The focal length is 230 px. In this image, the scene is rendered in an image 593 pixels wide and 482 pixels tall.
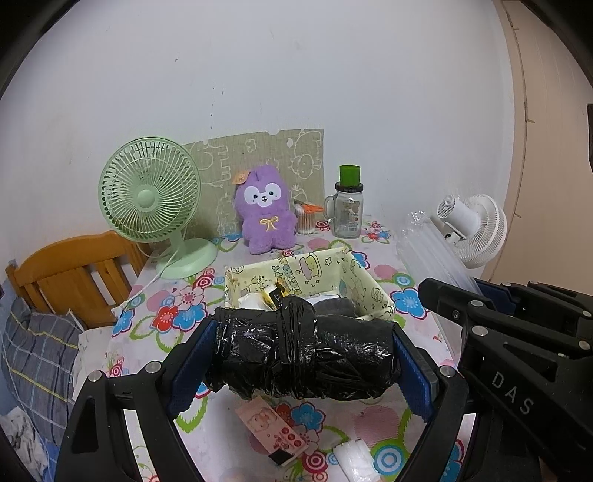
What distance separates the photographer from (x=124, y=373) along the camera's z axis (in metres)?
0.258

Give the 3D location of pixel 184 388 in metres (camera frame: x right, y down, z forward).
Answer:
(-0.042, 0.047, 0.066)

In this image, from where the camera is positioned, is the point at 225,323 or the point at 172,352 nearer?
the point at 172,352

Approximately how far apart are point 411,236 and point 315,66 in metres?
0.593

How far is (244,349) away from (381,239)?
55.5 centimetres

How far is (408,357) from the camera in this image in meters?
0.079

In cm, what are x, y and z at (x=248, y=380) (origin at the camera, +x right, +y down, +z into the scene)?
(-2.3, 5.5, 9.2)

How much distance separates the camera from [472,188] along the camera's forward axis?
78.5cm

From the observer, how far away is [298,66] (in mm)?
445

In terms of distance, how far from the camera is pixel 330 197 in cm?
58.3

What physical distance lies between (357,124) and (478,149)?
0.643 meters

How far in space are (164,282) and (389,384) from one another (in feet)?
1.718

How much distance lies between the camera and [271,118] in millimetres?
514

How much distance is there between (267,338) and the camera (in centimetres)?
10.0

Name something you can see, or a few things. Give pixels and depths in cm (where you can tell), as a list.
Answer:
- purple plush toy (265, 211): 52.5 cm
- green desk fan (152, 192): 33.3 cm
- green cup (350, 176): 51.6 cm
- wooden chair (74, 274)
- cotton-swab tub (305, 220): 60.7 cm
- pink packet (274, 430): 20.7 cm

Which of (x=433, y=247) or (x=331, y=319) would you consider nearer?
(x=331, y=319)

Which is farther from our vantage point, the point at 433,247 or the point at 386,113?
the point at 386,113

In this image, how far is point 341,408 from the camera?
0.235 m
